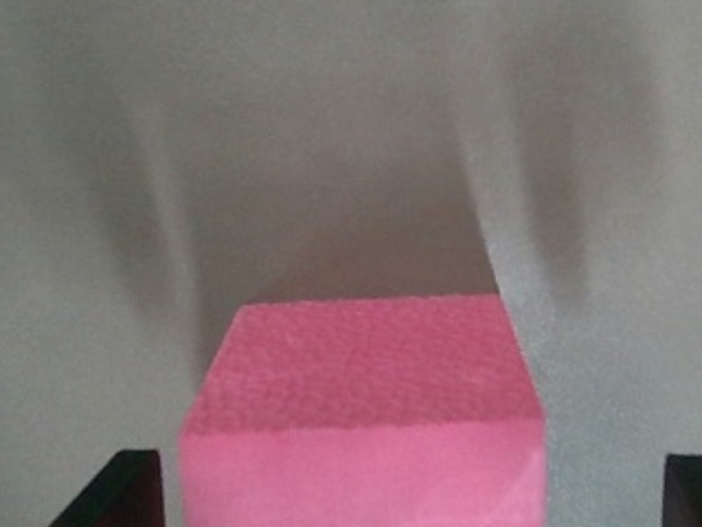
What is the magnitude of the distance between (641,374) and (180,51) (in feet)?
0.42

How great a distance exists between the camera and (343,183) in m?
0.19

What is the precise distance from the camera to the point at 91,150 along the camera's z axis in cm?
18.8

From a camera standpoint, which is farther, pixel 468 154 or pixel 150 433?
pixel 150 433

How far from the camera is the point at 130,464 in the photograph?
5.97 inches

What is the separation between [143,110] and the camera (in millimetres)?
184

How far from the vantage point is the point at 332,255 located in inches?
7.55

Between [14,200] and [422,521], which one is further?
[14,200]

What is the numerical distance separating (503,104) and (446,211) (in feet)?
0.09

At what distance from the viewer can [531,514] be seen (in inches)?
5.38

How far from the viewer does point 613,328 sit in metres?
0.19

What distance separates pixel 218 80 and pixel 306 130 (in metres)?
0.02

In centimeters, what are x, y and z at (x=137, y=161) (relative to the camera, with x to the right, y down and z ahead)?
(-4.5, -2.2, 18.8)

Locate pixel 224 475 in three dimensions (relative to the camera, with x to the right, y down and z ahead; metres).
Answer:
(-0.019, 0.032, 0.136)

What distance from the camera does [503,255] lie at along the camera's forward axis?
190 millimetres

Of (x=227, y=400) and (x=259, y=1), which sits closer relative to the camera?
(x=227, y=400)

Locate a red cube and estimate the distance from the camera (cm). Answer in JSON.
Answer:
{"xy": [360, 492], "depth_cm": 13.7}

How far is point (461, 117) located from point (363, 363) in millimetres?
59
